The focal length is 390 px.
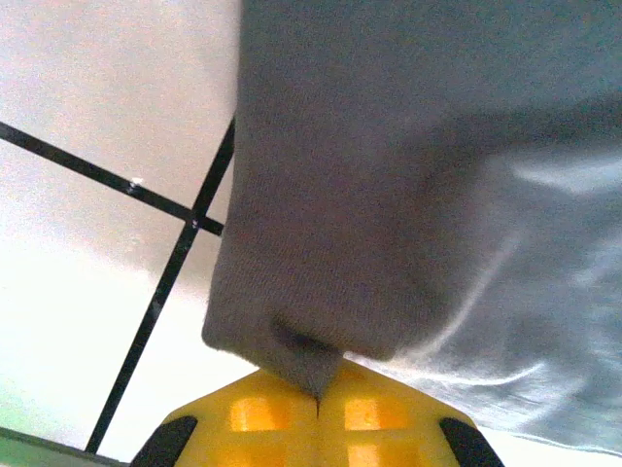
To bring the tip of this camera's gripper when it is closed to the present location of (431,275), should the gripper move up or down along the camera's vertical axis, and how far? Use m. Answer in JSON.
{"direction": "up", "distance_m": 0.023}

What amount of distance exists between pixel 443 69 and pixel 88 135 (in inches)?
3.35

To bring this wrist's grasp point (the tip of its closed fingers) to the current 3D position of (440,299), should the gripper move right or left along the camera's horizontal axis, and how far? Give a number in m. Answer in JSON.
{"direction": "right", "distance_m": 0.035}

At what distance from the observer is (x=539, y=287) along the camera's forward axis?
11.2 centimetres

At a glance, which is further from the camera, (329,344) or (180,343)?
(180,343)

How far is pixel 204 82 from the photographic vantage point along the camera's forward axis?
88 mm

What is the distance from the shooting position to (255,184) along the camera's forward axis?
0.092 m

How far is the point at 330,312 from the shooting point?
0.094 m

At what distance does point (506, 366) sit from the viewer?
11.7 cm

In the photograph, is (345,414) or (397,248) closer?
(345,414)

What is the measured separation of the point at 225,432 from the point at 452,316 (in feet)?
0.237

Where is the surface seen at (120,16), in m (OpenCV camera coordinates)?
(-0.041, -0.047, 0.082)

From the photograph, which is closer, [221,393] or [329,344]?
[221,393]

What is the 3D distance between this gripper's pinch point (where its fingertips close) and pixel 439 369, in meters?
0.043

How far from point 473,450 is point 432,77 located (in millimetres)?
76

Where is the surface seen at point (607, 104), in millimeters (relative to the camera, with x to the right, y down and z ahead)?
(73, -32, 93)

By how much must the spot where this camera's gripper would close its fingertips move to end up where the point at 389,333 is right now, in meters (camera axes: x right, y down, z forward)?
(0.020, -0.008, 0.009)

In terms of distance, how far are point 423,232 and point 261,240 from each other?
42mm

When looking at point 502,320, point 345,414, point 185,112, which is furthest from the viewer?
point 502,320

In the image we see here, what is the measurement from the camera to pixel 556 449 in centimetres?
14.1

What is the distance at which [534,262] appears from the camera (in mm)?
108

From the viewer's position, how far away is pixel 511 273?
10.9 centimetres

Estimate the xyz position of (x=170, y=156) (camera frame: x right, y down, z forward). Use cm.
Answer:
(-3.4, -2.0, 9.4)

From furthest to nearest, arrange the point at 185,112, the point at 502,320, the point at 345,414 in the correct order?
the point at 502,320 → the point at 185,112 → the point at 345,414

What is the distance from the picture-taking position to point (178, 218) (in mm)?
101

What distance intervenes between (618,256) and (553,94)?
0.052 metres

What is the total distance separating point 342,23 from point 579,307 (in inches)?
4.19
